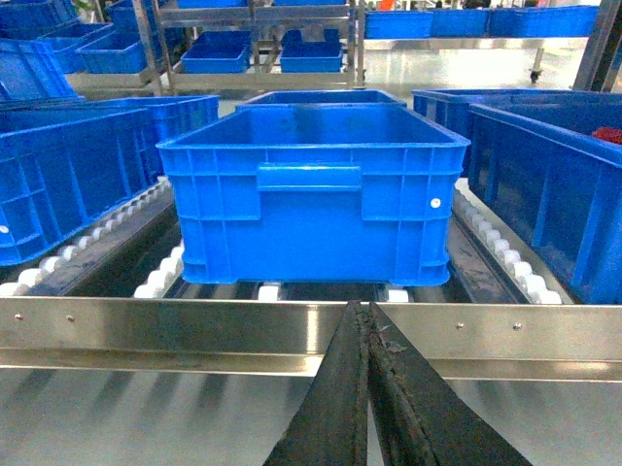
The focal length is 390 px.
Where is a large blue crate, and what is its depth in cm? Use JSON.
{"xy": [294, 193], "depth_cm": 40.1}
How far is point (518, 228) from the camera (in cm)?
60.6
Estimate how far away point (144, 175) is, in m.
0.813
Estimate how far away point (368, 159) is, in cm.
38.1
